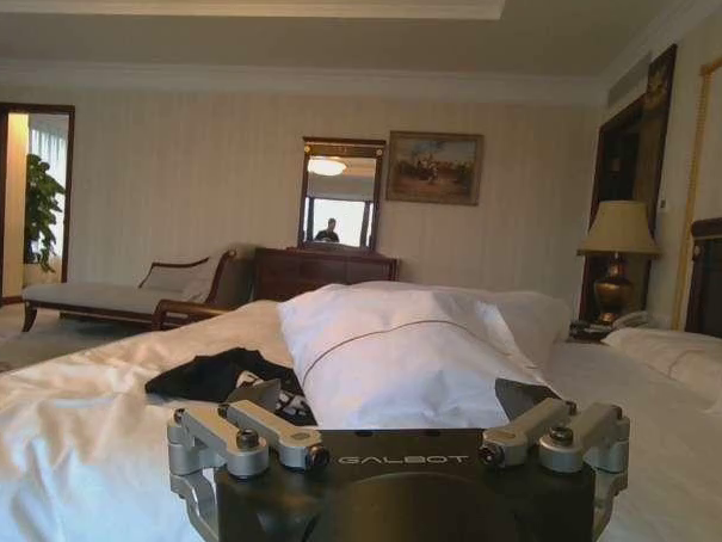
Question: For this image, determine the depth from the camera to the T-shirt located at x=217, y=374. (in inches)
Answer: 35.0 inches.

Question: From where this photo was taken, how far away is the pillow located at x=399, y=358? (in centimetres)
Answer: 65.5 centimetres.

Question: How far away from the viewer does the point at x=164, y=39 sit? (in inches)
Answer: 147.6 inches.

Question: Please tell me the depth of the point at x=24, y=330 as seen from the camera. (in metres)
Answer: 3.816 metres.

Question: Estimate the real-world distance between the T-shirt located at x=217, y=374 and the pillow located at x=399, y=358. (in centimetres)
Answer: 40.8 centimetres.

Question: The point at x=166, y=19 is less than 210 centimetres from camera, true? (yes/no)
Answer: No.

